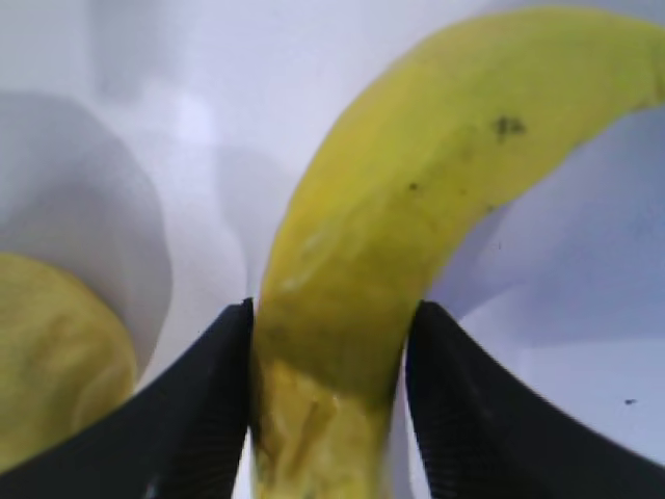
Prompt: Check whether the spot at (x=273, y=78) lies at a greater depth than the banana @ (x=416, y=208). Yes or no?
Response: yes

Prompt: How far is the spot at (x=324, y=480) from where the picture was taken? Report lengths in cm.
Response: 10.0 cm

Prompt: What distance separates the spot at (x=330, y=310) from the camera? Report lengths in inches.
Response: 3.6 in

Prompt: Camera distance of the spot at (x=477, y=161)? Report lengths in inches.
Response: 3.3 in

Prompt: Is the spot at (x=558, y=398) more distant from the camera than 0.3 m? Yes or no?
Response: no

